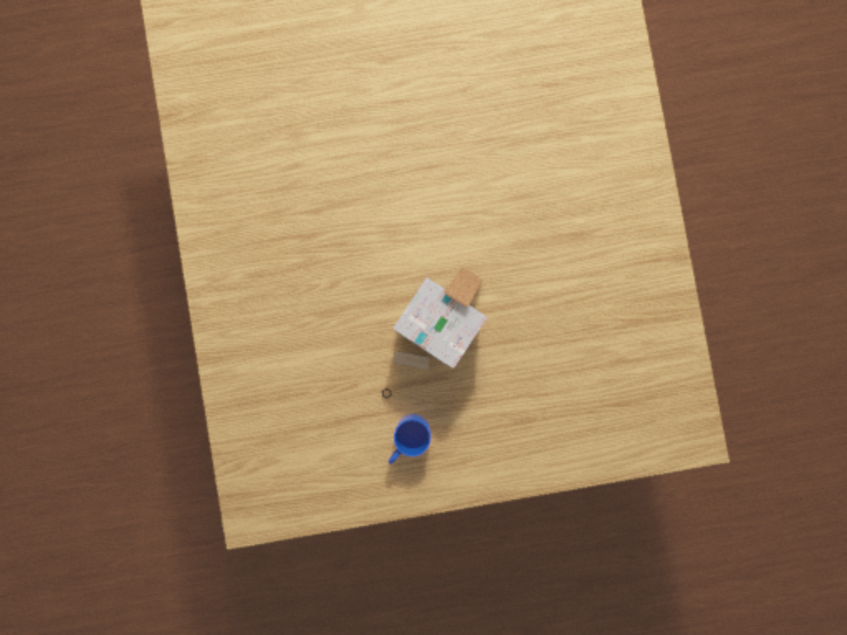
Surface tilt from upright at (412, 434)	90°
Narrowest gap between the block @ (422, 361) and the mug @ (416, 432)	0.093 metres
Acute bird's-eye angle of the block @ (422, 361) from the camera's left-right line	11°
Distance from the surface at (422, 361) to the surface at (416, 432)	0.146 metres
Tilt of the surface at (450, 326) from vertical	90°
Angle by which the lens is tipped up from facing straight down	2°
